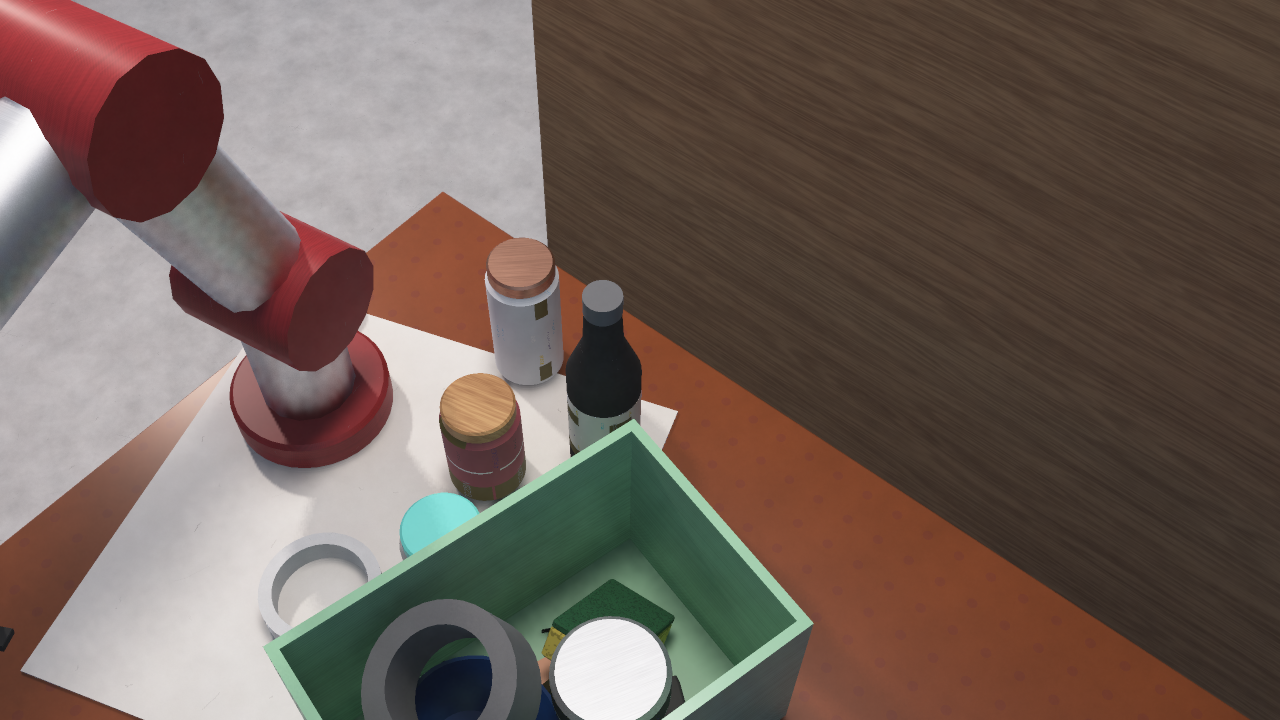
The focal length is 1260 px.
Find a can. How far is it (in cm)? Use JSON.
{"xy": [610, 672], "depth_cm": 86.7}
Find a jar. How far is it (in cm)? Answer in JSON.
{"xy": [482, 436], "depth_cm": 99.7}
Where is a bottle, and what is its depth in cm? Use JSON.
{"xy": [601, 370], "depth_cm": 96.0}
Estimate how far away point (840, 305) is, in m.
1.251
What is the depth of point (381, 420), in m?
1.110
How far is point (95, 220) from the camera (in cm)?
221.7
